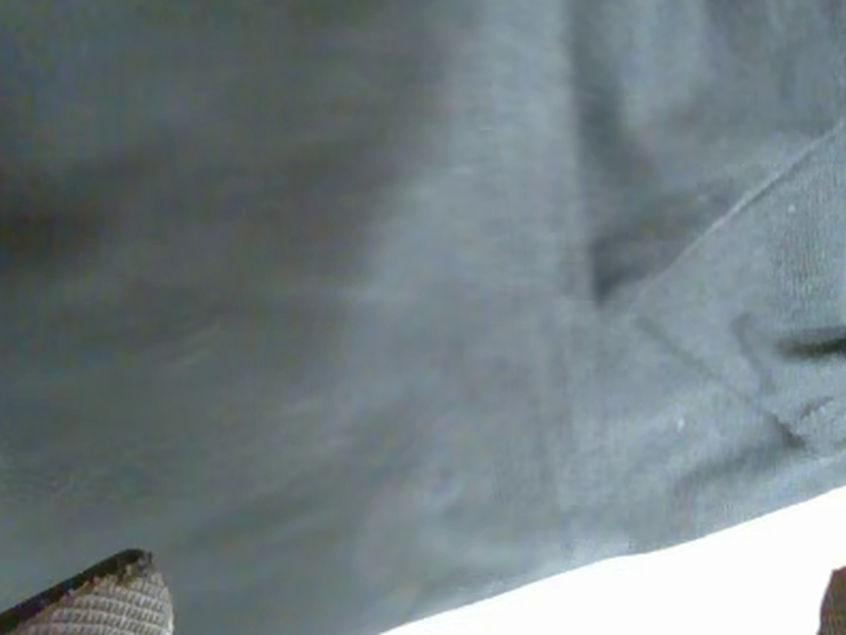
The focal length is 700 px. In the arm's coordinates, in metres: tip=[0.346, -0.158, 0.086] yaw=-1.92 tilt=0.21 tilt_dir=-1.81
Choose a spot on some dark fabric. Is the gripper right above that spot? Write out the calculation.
Dark fabric: pixel (380, 282)
Spot straight below the gripper: (417, 323)
Error right in the picture ~ -0.009 m
Error up in the picture ~ 0.013 m
Picture right, in the arm's axes = (cos(yaw), sin(yaw)) = (cos(-1.92), sin(-1.92)) = (-0.342, -0.940)
Picture up, in the arm's axes = (-sin(yaw), cos(yaw)) = (0.940, -0.342)
Move = error right * picture right + error up * picture up = -0.009 * (-0.342, -0.940) + 0.013 * (0.940, -0.342) = (0.015, 0.004) m
Target = tip + move = (0.346, -0.158) + (0.015, 0.004) = (0.361, -0.154) m
Length of the move = sqrt(0.015**2 + 0.004**2) = 0.016 m
Lined up (within 0.02 m)? 0.016 < 0.02, so yes
